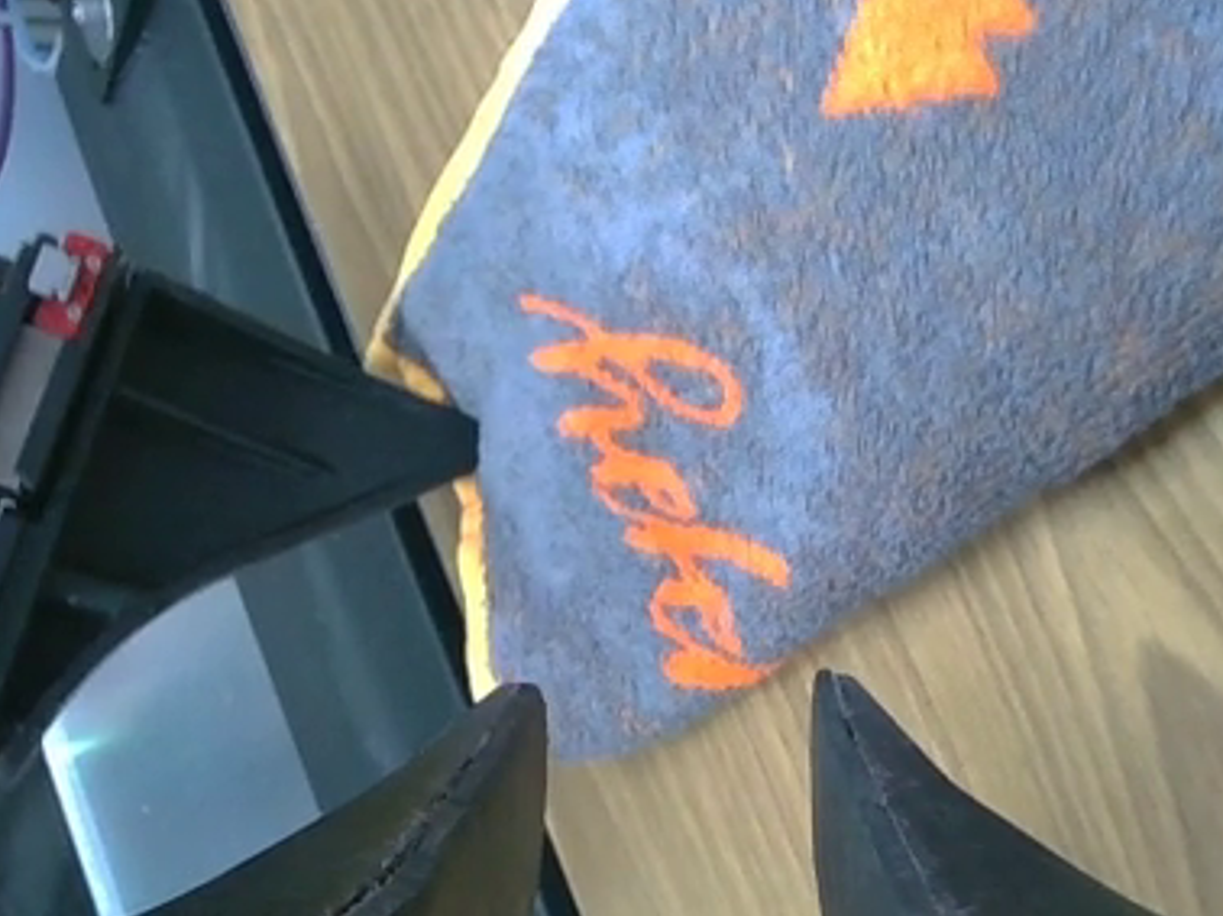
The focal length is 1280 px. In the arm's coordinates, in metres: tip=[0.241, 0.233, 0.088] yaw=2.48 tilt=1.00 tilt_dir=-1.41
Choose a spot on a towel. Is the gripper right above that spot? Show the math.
Towel: at (943, 111)
Going straight down, the gripper lands at: (1012, 594)
Gap right in the picture ~ -0.008 m
Gap up in the picture ~ 0.069 m
Picture right, in the arm's axes = (cos(yaw), sin(yaw)) = (cos(2.48), sin(2.48)) = (-0.789, 0.614)
Picture up, in the arm's axes = (-sin(yaw), cos(yaw)) = (-0.614, -0.789)
Move = gap right * picture right + gap up * picture up = -0.008 * (-0.789, 0.614) + 0.069 * (-0.614, -0.789) = (-0.036, -0.059) m
Goal = tip + move = (0.241, 0.233) + (-0.036, -0.059) = (0.205, 0.174) m
Length of the move = sqrt((-0.036)**2 + (-0.059)**2) = 0.069 m
Lined up (within 0.02 m)? 0.069 >= 0.02, so no
